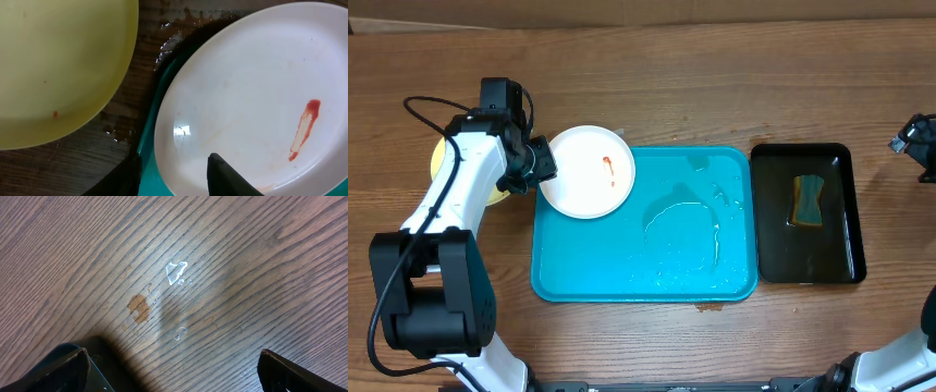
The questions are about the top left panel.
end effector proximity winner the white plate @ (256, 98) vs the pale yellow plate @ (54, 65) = the white plate
